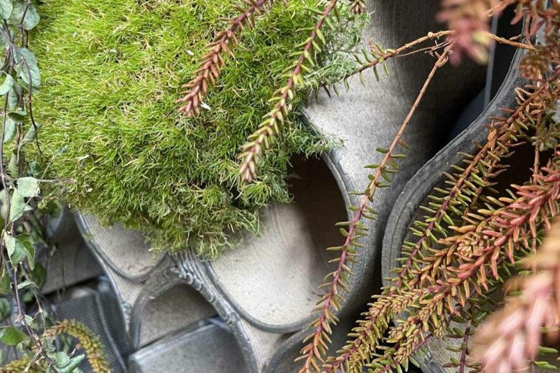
Prompt: Is the spot at pixel (215, 136) located more distant from the camera compared to the spot at pixel (276, 106)?
Response: Yep

Prompt: Find the distance between the pink-stemmed heather sprig @ (352, 242) and the camera. Use mm. Leave out the unit.
Response: 458

Prompt: Tell me which of the spot at pixel (385, 31) and the spot at pixel (159, 104) sits nearer to the lens.
Response: spot at pixel (159, 104)

Prompt: how far away is the pink-stemmed heather sprig @ (352, 242) from the spot at pixel (215, 136)
Use mm. Leave out the unit.
Response: 129

